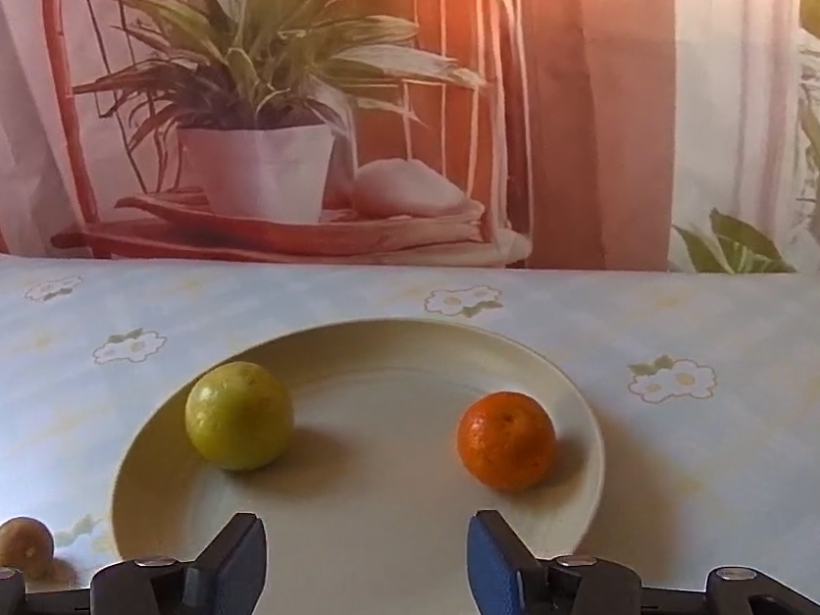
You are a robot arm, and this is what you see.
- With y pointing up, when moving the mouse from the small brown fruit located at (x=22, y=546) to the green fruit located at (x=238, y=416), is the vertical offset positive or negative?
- Positive
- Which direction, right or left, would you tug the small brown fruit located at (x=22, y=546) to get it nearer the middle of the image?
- Right
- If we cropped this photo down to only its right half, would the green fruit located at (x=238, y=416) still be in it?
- No
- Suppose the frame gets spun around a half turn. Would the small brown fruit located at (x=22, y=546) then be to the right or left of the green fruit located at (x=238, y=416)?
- Right
